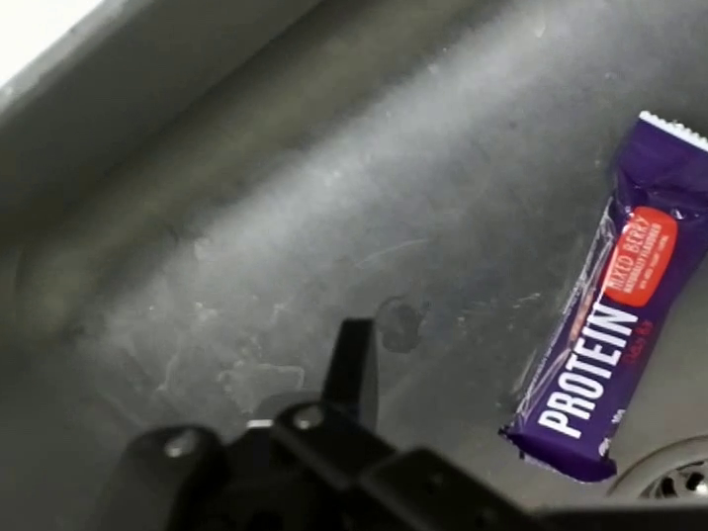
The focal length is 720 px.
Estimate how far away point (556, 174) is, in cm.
27.2
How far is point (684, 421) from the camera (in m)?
0.298
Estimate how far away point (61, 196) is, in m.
0.245
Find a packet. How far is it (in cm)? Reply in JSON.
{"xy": [679, 193], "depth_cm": 25.3}
